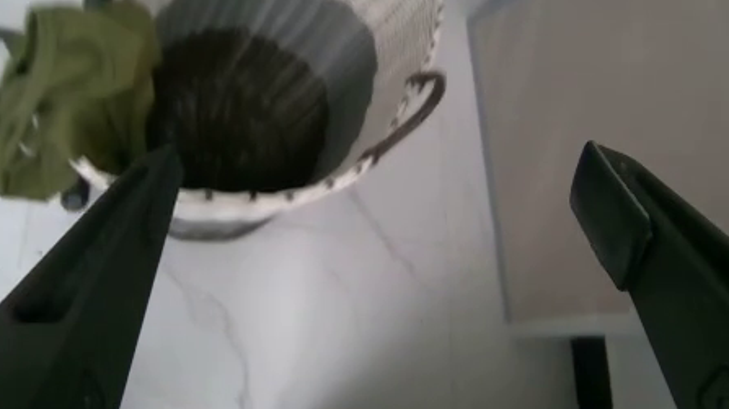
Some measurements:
how far away is the surface at (516, 354) from the camera in this shot
Reply in plain English.
Estimated at 119.7 cm.

what depth is the surface at (325, 398) at
Reply in plain English.
96.2 cm.

the depth at the surface at (299, 336)? Reply in plain English.
It's roughly 96.1 cm from the lens.

Ranking the surface at (494, 246) and the surface at (408, 56) by distance from the camera, which comes out farther? Reply in plain English.
The surface at (494, 246), by depth.

Going by depth from the camera, is the surface at (454, 228) the nearer one relative to the surface at (294, 225)? Reply YES or NO.
NO.

Give the 3D distance separating the surface at (454, 228) and the surface at (299, 336). Reply in plain English.
It comes to 43.6 cm.

